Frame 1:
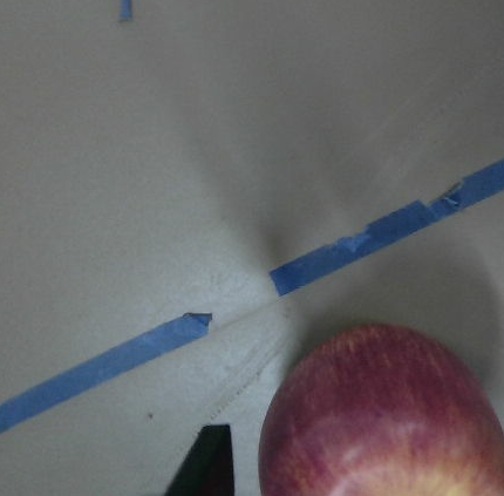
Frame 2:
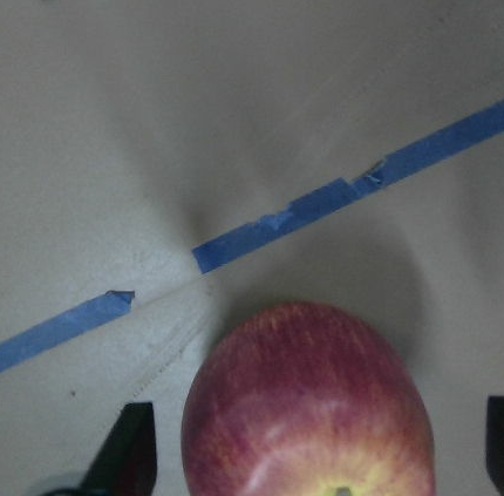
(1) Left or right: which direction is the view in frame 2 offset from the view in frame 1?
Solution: right
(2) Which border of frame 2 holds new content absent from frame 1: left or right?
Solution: right
